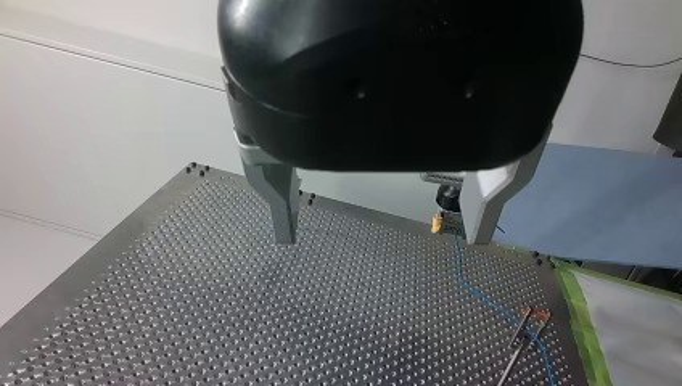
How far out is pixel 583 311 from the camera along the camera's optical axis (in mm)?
907

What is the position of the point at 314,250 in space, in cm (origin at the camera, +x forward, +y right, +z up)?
(89.0, -5.8, -7.6)

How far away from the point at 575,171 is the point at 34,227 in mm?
1865

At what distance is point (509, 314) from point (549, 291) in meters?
0.141

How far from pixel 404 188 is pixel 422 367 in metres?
0.907

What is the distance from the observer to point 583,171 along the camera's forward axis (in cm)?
132.1

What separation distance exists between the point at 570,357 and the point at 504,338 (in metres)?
0.108

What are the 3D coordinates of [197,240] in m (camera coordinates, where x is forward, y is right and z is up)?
(0.840, -0.256, -0.055)

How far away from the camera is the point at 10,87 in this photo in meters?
1.598

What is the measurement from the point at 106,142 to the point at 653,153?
180.0 centimetres

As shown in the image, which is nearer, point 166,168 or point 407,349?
point 407,349

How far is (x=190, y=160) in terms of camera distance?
1615 millimetres

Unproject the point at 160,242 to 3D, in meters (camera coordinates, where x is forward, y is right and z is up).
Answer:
(0.815, -0.310, -0.056)

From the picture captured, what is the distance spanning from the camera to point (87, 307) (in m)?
0.660

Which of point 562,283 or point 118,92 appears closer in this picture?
point 562,283

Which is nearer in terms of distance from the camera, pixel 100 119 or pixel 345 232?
pixel 345 232

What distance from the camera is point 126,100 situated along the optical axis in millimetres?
1554

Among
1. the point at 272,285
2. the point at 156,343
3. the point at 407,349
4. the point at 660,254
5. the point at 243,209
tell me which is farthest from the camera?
the point at 660,254

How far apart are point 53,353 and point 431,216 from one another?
1.205m

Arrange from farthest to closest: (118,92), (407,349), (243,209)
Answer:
1. (118,92)
2. (243,209)
3. (407,349)

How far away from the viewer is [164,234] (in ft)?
2.752

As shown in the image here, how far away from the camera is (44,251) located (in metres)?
1.732

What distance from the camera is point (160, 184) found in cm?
168.0
